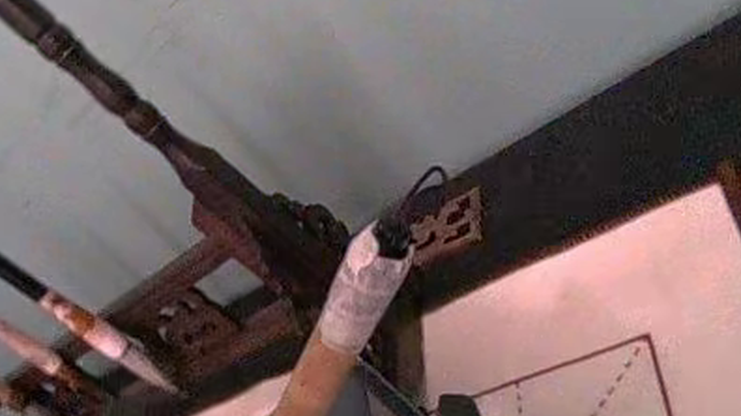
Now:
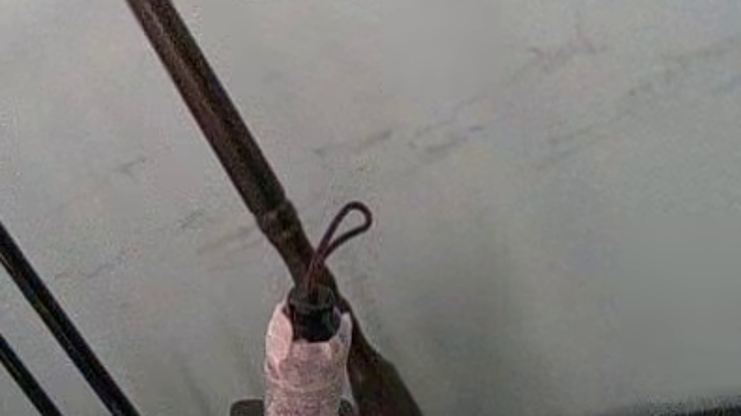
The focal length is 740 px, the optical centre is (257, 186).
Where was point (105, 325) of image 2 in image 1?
[20, 226]
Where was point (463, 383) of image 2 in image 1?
[341, 172]
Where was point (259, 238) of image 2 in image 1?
hidden
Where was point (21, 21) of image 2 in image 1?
out of view
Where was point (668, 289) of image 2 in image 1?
[478, 23]
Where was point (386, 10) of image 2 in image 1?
out of view
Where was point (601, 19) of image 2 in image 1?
out of view
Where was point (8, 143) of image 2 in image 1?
out of view
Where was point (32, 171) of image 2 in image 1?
out of view
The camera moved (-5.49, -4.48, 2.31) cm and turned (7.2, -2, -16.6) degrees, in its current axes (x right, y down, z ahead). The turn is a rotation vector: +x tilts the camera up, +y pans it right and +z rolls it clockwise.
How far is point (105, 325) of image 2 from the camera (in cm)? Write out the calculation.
In image 1: (20, 226)
Lens distortion: small
Without the rotation = (20, 226) rotated by (-7.2, 2, 16.6) degrees = (31, 252)
Disparity in x = 31 − 105 = -74 px
Pixels from centre = 31 − 257 = -226 px
Depth = (focal length × move right − pixels from centre × move ahead) / disparity = (740 × (-5.49) − (-226) × 2.31) / (-74) = (-4062.6 − (-522.06)) / (-74) = -3540.54 / (-74) = 47.8 cm
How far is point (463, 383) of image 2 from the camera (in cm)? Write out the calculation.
In image 1: (341, 172)
Lens distortion: small
Without the rotation = (341, 172) rotated by (-7.2, 2, 16.6) degrees = (355, 293)
Disparity in x = 355 − 463 = -108 px
Pixels from centre = 355 − 257 = 98 px
Depth = (focal length × move right − pixels from centre × move ahead) / disparity = (740 × (-5.49) − 98 × 2.31) / (-108) = (-4062.6 − 226.38) / (-108) = -4288.98 / (-108) = 39.7 cm
